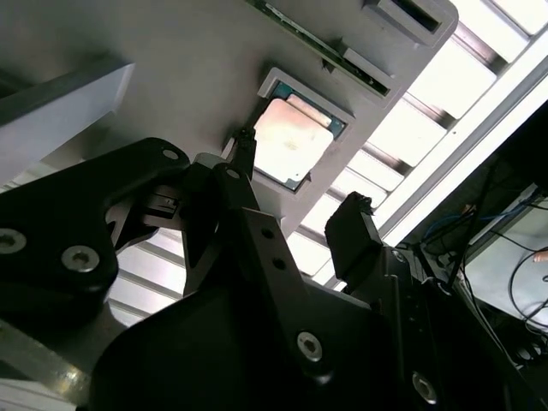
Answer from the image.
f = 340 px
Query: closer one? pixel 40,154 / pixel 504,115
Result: pixel 40,154
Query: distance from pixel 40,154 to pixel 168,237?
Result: 140 millimeters
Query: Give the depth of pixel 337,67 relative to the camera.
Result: 167 millimeters
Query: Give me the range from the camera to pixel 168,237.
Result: 270 millimeters
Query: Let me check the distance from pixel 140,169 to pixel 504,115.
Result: 222 millimeters
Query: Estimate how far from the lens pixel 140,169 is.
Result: 94 millimeters
